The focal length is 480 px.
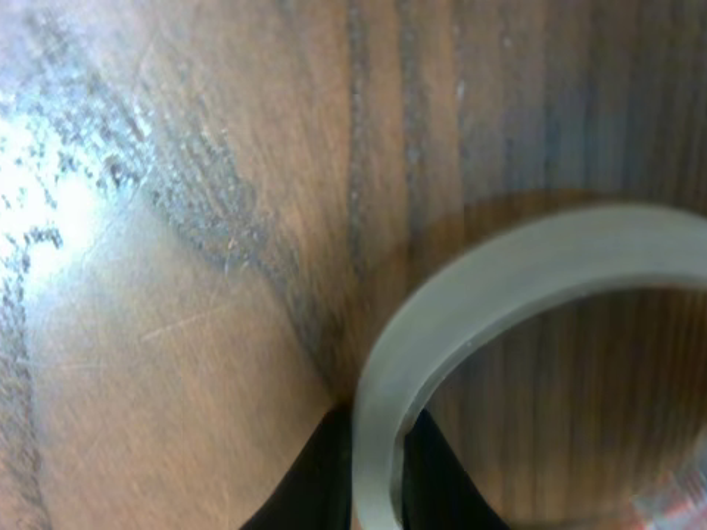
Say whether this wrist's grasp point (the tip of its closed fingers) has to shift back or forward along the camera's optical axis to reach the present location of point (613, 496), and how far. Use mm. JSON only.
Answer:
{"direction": "forward", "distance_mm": 18}

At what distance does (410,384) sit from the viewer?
0.282 ft

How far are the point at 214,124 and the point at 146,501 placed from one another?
7.7 cm

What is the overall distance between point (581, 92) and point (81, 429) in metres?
0.105

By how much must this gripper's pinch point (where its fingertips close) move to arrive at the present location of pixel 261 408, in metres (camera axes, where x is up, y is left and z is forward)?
(0.007, 0.021, -0.003)

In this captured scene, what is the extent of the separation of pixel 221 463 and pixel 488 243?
6.7 centimetres

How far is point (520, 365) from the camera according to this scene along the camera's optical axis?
95 mm

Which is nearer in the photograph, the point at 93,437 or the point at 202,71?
the point at 202,71

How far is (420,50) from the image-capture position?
0.229 feet

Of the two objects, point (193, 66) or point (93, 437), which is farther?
point (93, 437)

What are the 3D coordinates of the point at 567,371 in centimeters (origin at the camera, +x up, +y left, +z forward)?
(-2.2, -4.4, 9.7)

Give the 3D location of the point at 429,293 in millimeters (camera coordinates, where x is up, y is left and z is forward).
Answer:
(-5, -14, 85)

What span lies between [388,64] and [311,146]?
0.017 m

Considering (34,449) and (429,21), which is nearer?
(429,21)

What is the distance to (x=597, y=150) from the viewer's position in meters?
0.079

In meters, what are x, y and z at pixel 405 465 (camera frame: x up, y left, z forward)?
(-0.036, -0.009, 0.084)

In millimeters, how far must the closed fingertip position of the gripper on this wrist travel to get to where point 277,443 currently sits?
18

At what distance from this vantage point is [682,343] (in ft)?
0.317

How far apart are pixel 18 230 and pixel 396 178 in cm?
5.8

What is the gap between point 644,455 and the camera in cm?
10.9

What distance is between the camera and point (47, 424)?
0.288 feet

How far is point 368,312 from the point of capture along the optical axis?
8.6cm

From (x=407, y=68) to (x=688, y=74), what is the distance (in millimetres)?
47

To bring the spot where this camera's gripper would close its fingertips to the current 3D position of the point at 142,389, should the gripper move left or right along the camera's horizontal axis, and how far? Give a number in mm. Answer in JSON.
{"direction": "left", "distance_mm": 41}

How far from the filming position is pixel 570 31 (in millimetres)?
71
